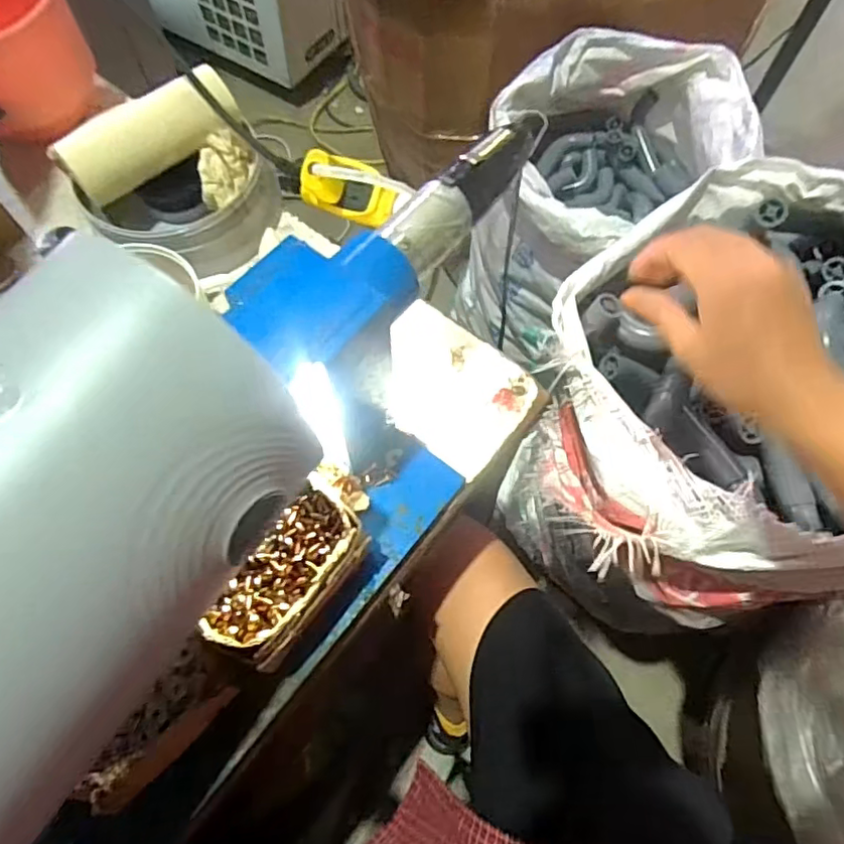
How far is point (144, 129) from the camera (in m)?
0.480
